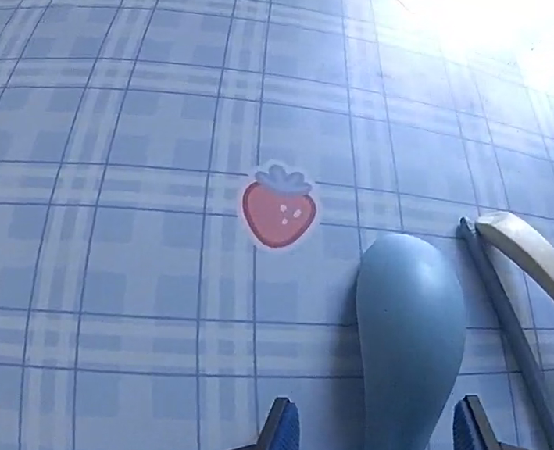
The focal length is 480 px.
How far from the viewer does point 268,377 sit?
0.131 meters

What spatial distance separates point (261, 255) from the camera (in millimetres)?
149

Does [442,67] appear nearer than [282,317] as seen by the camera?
No

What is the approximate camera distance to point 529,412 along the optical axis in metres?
0.139

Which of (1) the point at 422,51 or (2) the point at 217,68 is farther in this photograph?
(1) the point at 422,51

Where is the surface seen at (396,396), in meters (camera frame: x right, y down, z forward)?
(0.031, 0.046, 0.120)

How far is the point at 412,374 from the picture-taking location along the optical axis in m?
0.121

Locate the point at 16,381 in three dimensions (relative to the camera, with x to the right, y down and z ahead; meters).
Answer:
(-0.075, 0.039, 0.116)

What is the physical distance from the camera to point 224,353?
132 millimetres

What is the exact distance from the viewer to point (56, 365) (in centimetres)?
12.1

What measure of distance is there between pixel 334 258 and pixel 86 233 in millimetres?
79

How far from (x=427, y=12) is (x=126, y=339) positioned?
22.1cm

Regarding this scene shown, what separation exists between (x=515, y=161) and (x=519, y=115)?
0.034 meters

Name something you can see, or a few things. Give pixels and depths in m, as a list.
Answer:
- desk (26, 145): 0.151 m
- blue spoon (398, 419): 0.119 m

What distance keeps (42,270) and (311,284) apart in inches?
3.27

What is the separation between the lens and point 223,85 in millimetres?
180

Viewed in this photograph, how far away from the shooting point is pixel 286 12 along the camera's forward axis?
0.210 meters

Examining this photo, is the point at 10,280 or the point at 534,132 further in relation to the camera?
the point at 534,132
